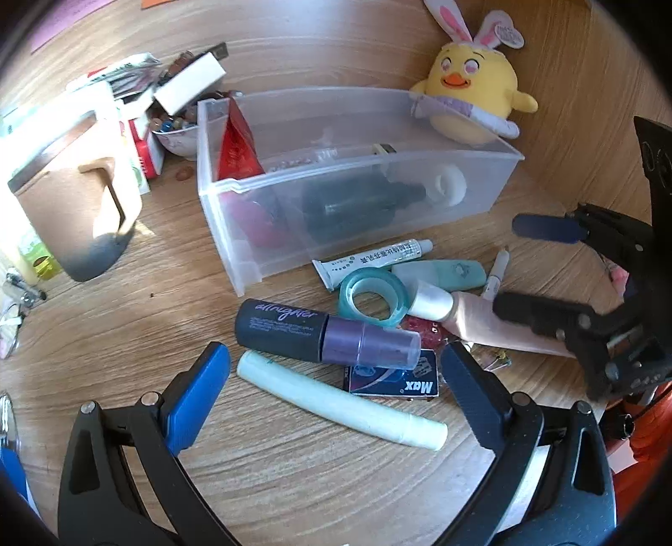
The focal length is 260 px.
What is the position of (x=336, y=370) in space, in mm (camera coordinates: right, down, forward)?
(0, 52, 130)

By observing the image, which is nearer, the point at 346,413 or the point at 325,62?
the point at 346,413

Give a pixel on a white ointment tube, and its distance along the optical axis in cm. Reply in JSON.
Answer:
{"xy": [374, 261], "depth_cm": 16.2}

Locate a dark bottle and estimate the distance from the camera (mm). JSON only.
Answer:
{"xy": [357, 202], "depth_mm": 141}

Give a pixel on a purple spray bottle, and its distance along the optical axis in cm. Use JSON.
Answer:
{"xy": [324, 336], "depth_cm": 11.4}

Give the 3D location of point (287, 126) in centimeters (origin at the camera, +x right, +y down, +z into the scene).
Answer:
(-4.9, -14.9, 23.1)

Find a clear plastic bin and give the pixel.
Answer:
[483, 198]

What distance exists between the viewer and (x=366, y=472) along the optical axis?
3.83 inches

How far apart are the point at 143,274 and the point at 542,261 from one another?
0.35 meters

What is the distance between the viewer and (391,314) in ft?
0.47

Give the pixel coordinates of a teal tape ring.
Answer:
[374, 298]

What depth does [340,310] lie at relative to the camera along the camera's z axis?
0.14 m

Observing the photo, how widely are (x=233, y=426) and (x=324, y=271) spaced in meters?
0.10

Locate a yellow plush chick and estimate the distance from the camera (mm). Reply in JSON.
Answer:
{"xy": [475, 97], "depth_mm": 253}

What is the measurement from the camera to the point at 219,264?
165 mm

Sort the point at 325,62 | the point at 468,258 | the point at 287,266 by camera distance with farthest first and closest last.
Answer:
the point at 325,62 > the point at 468,258 > the point at 287,266

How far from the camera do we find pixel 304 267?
0.17 metres

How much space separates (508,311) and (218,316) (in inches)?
6.33

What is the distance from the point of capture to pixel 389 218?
17.0cm

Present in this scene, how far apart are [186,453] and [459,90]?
45.7cm

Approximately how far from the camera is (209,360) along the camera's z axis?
0.09 meters

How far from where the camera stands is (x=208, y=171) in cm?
9.8

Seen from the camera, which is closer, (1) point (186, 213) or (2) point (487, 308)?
(2) point (487, 308)
